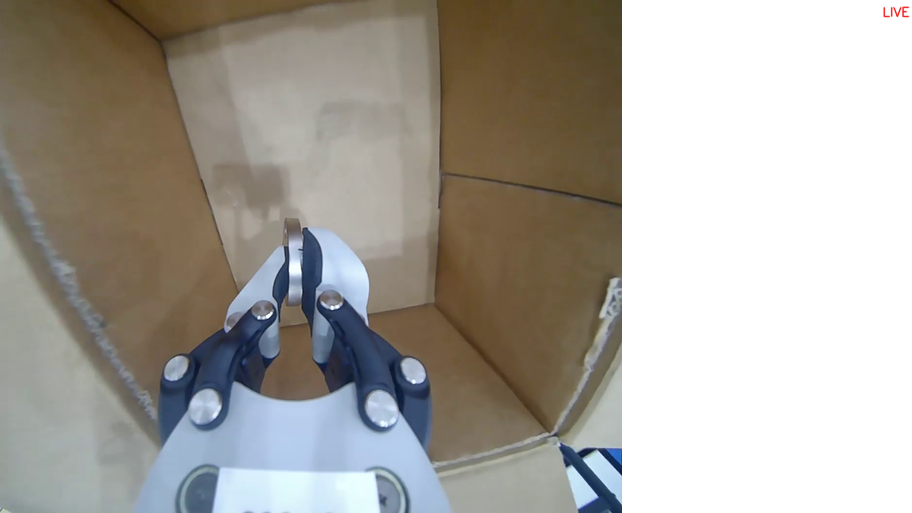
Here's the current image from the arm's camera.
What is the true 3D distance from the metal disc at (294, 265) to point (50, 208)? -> roughly 0.096m
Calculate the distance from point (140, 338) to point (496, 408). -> roughly 0.229m
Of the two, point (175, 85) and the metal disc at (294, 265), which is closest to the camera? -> the metal disc at (294, 265)
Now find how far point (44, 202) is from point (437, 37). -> roughly 0.264m
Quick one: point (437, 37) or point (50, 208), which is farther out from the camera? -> point (437, 37)
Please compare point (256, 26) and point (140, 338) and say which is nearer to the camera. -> point (140, 338)
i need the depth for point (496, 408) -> roughly 0.149m
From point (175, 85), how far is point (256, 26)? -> roughly 0.078m
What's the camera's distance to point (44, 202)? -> roughly 0.076m
